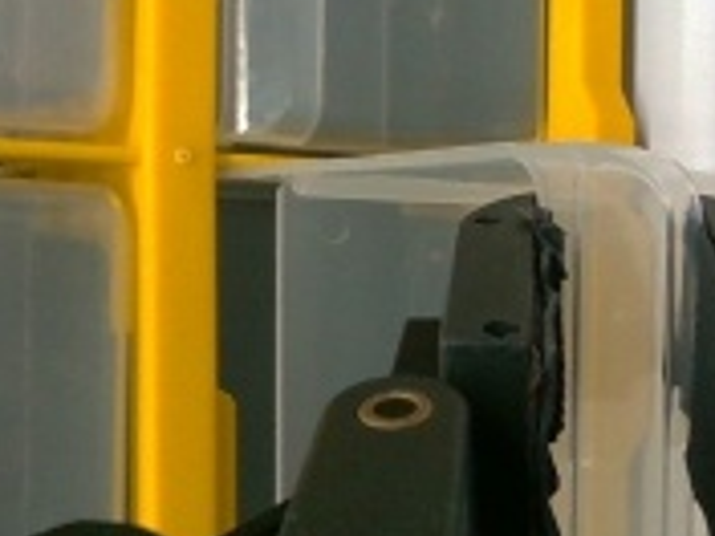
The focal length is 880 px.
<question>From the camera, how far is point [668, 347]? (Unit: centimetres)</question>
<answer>9.3</answer>
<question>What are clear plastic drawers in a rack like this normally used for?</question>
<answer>Storing and sorting small items</answer>
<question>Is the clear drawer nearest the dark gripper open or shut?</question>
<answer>It is open, pulled out from the rack.</answer>
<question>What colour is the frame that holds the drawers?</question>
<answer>The frame is yellow.</answer>
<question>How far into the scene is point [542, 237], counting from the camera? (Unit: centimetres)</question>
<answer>9.2</answer>
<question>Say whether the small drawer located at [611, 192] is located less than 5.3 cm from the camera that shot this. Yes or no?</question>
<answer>No</answer>
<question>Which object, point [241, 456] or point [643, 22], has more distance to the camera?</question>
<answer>point [643, 22]</answer>
